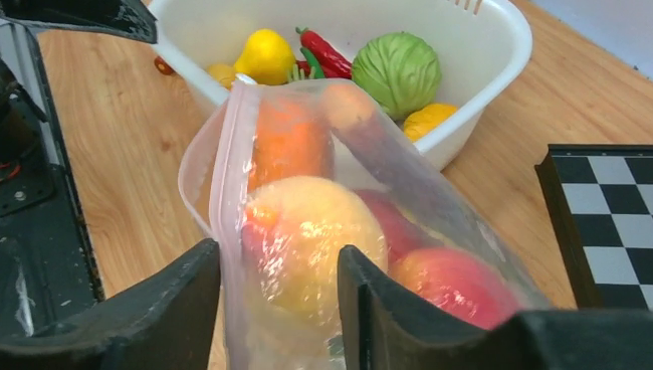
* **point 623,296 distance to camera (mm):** 377
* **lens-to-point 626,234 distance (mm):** 412
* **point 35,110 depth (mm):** 537
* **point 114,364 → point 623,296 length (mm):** 429
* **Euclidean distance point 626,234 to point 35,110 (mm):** 682
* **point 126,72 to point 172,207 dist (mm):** 261
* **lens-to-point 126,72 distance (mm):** 610
